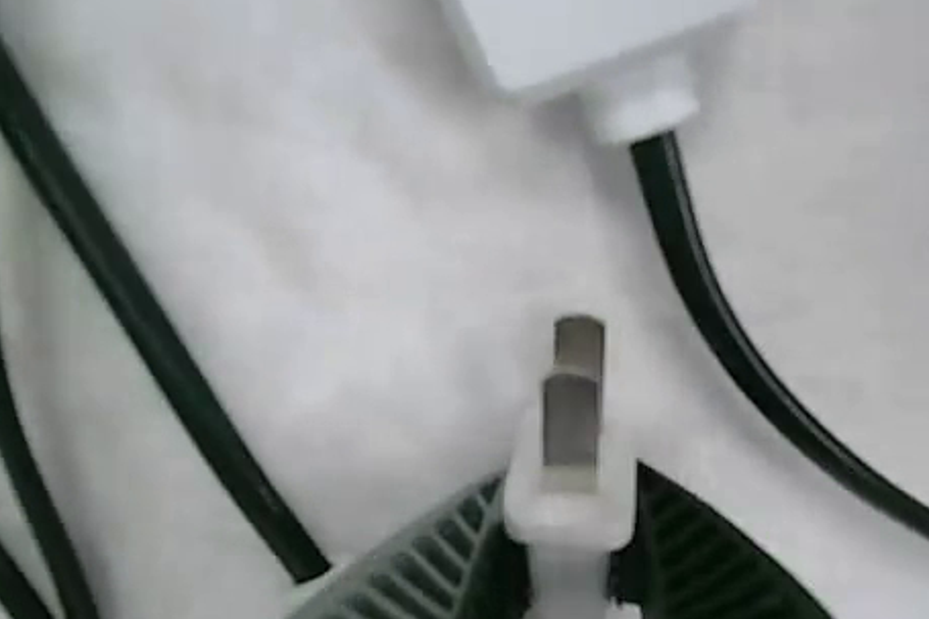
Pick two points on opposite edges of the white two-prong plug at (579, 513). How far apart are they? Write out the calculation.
Real size ≈ 1.5 cm
Edges: (504, 509), (633, 516)
Size in the image = √((633 - 504)² + (516 - 509)²) = 129 px
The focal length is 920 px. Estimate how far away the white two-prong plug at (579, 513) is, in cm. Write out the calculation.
Depth = focal length × real size / size in the image = 920 × 1.5 / 129 = 10.7 cm
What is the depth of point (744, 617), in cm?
9.9
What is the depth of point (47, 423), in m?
0.13
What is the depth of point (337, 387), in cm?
12.1
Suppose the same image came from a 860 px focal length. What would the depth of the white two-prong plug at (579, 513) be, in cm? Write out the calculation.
Depth = focal length × real size / size in the image = 860 × 1.5 / 129 = 10.0 cm
